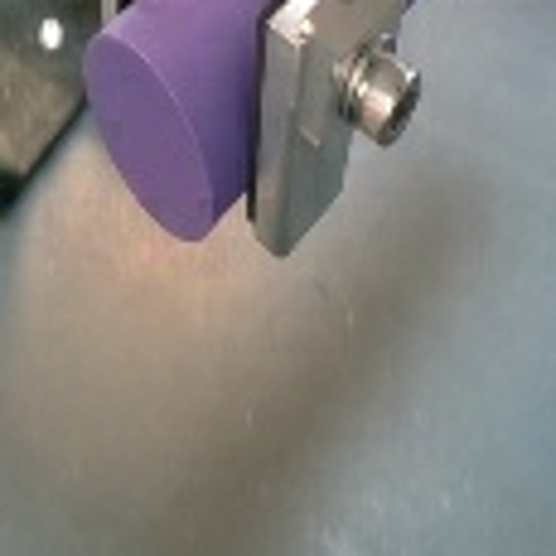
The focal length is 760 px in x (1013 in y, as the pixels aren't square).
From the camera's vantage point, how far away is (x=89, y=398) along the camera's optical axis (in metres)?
0.23

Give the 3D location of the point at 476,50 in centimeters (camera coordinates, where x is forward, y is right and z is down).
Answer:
(31.3, 7.8, -6.8)

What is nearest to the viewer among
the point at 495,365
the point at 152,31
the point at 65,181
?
the point at 152,31

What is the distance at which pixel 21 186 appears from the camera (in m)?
0.27

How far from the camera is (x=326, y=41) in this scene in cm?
10.5

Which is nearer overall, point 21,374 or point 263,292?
point 21,374

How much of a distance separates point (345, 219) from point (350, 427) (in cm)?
6.1

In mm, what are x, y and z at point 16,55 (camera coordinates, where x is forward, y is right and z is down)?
(286, -102, -66)

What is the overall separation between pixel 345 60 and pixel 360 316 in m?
0.15

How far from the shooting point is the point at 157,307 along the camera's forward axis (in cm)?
24.6

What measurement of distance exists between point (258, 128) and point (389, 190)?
159 millimetres

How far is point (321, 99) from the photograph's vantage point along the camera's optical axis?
111 mm

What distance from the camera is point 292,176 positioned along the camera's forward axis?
12.3 centimetres

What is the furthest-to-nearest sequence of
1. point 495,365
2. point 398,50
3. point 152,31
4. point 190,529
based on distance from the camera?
point 398,50 → point 495,365 → point 190,529 → point 152,31

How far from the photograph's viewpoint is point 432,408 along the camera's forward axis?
0.24 meters

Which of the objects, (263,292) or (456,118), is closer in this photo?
(263,292)

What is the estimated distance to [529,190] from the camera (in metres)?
0.28

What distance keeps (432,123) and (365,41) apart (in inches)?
7.62

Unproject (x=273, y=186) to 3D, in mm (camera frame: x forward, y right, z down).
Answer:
(125, -1, -11)

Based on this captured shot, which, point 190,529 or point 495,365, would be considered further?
point 495,365

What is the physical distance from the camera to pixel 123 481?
21.8 centimetres

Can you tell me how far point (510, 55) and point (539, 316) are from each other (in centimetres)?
9.5

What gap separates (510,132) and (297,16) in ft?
0.67
